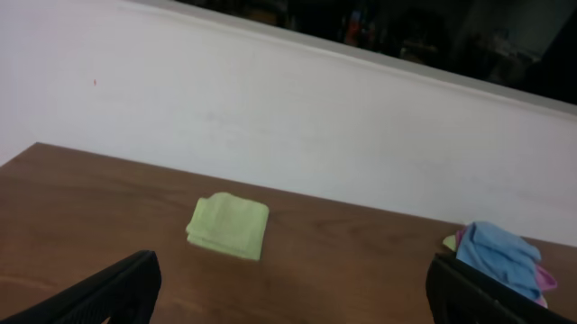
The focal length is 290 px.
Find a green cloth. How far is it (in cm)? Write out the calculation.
Pixel: (225, 229)
Edges: (194, 214), (263, 233)
Span in the image = √((263 - 194)² + (233 - 214)²) = 72 px
Real span ≈ 15.2 cm
Distance from the camera = focal length · real span / span in the image = 290 · 15.2 / 72 = 61.2 cm
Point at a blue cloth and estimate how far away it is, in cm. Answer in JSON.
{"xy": [493, 250], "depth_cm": 66.4}
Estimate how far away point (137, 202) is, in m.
0.649
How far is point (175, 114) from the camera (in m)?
0.717
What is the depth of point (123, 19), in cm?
61.3
